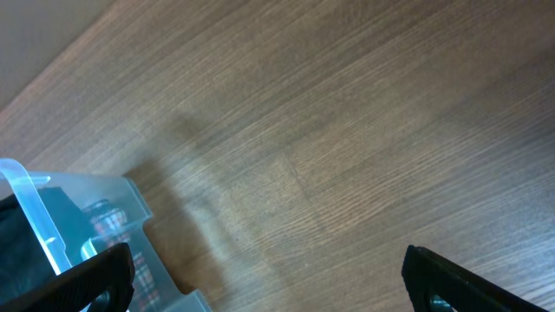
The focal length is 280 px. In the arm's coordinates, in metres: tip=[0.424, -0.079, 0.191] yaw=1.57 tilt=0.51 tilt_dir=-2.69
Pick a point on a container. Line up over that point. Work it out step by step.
Container: pixel (88, 212)
Spot straight below the gripper: (321, 193)
Gap right in the picture ≈ -0.237 m
Gap up in the picture ≈ -0.023 m
Picture right, in the arm's axes = (cos(yaw), sin(yaw)) = (cos(1.57), sin(1.57)) = (0.001, 1.000)
Picture up, in the arm's axes = (-sin(yaw), cos(yaw)) = (-1.000, 0.001)
Move = gap right × picture right + gap up × picture up = -0.237 × (0.001, 1.000) + (-0.023) × (-1.000, 0.001) = (0.023, -0.237) m
New position = tip + move = (0.424, -0.079) + (0.023, -0.237) = (0.447, -0.316) m
Length of the move = √(0.023² + (-0.237)²) = 0.238 m
Lined up to begin with (within 0.02 m)? 0.238 ≥ 0.02, so no
